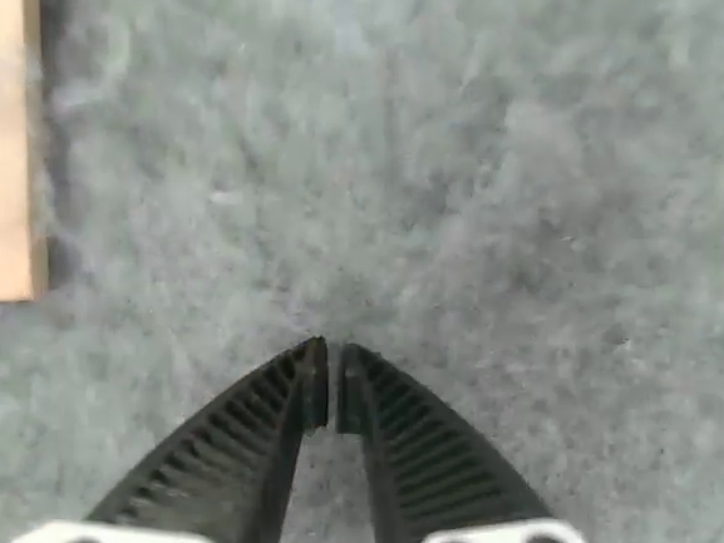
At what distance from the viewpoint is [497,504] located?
0.272 ft

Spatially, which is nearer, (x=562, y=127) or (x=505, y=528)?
(x=505, y=528)

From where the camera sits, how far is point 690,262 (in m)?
0.14

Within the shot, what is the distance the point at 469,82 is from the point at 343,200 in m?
0.04

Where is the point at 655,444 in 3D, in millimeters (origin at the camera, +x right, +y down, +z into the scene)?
(70, 41, 139)

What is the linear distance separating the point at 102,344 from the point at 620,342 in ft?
0.38

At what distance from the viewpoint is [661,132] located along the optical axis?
136mm

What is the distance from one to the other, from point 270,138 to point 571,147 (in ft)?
0.23

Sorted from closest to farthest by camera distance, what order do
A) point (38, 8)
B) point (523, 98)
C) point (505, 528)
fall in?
point (505, 528), point (38, 8), point (523, 98)

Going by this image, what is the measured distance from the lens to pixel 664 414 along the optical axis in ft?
0.46

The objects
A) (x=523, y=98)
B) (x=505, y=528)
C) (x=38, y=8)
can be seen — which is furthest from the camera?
(x=523, y=98)

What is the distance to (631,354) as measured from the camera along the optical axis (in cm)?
13.7

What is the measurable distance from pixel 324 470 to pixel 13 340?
69 millimetres

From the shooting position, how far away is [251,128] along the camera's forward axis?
4.71 inches

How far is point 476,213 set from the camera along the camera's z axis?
12.9cm

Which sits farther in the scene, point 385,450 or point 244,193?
point 244,193

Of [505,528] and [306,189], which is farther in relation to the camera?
[306,189]

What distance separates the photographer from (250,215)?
0.394ft

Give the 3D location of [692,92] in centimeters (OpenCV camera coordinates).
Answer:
(7.9, -4.3, 13.7)

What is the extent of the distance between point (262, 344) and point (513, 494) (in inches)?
2.33

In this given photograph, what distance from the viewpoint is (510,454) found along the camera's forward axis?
0.13 m

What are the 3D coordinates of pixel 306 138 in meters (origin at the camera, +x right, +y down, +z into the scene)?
(-0.012, -0.029, 0.122)

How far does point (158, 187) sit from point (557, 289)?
3.59 inches
